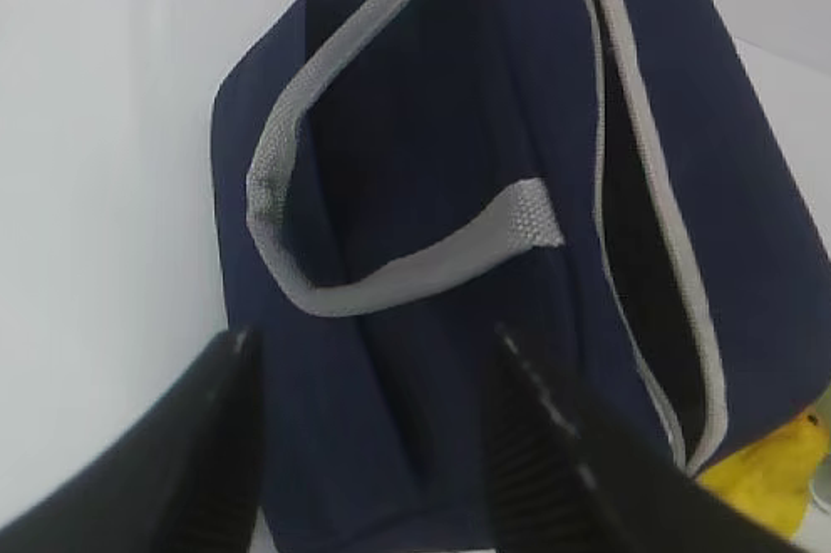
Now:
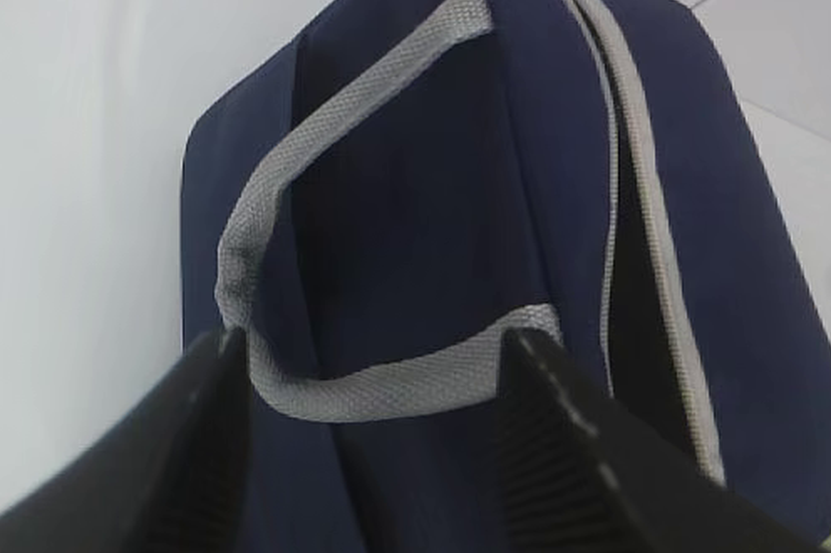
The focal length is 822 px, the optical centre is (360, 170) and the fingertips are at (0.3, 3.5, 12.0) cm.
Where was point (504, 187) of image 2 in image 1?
[496, 83]
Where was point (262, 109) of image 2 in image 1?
[278, 59]
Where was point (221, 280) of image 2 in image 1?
[252, 208]
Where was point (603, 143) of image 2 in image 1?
[588, 45]
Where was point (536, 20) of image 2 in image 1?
out of view
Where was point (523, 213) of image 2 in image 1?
[513, 104]
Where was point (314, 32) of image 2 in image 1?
out of view
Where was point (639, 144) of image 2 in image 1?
[620, 46]
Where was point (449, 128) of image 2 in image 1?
[445, 40]
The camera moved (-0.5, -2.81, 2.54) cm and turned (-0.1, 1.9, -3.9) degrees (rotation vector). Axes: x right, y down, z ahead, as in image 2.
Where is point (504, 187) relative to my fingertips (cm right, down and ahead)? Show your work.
Match in image 1: (496, 83)
Lens distortion: small
With the camera's turn undone = (496, 83) rotated by (0.1, -1.9, 3.9) degrees = (474, 90)
Parallax in y = 90 − 187 = -97 px
Pixels from centre = 90 − 170 = -80 px
Depth = (focal length × move down − pixels from centre × move ahead) ÷ parallax = (822 × (-2.81) − (-80) × 2.54) ÷ (-97) = (-2309.82 − (-203.2)) ÷ (-97) = -2106.62 ÷ (-97) = 21.7 cm
Right of the camera = (x − centre x) × depth ÷ focal length = (504 − 360) × 21.7 ÷ 822 = 3.8 cm
Down from the camera = (y − centre y) × depth ÷ focal length = (187 − 170) × 21.7 ÷ 822 = 0.4 cm
From the fingertips = (right, down, depth) − fingertips = (3.8, 0.4, 21.7) − (0.3, 3.5, 12.0) = (3.5, -3.1, 9.7) cm
Would the fingertips close on that exact spot? no
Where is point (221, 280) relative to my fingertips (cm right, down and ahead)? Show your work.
Match in image 1: (252, 208)
Lens distortion: small
With the camera's turn undone = (252, 208) rotated by (0.1, -1.9, 3.9) degrees = (222, 198)
Parallax in y = 198 − 280 = -82 px
Pixels from centre = 198 − 170 = 28 px
Depth = (focal length × move down − pixels from centre × move ahead) ÷ parallax = (822 × (-2.81) − 28 × 2.54) ÷ (-82) = (-2309.82 − 71.12) ÷ (-82) = -2380.94 ÷ (-82) = 29.0 cm
Right of the camera = (x − centre x) × depth ÷ focal length = (221 − 360) × 29.0 ÷ 822 = -4.9 cm
Down from the camera = (y − centre y) × depth ÷ focal length = (280 − 170) × 29.0 ÷ 822 = 3.9 cm
From the fingertips = (right, down, depth) − fingertips = (-4.9, 3.9, 29.0) − (0.3, 3.5, 12.0) = (-5.2, 0.4, 17.0) cm
Would the fingertips close on that exact spot? no
